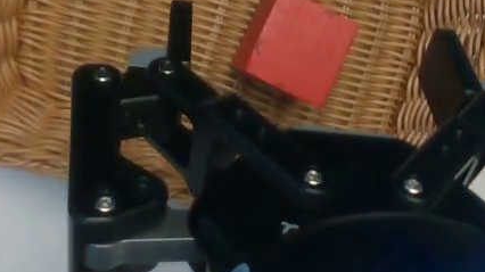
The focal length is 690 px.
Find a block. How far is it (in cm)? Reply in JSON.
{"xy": [295, 47], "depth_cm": 38.2}
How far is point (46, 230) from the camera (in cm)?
43.5
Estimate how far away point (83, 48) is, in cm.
41.3
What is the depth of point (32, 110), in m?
0.405
